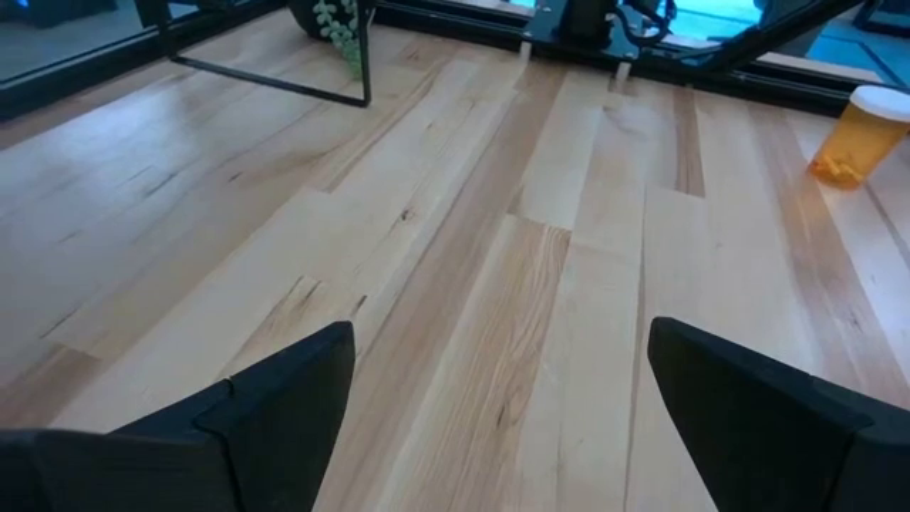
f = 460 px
the narrow orange bottle alignment move from the gripper axis	right 291 millimeters, up 36 millimeters
the narrow orange bottle forward offset from the gripper tips along the gripper's axis	251 millimeters
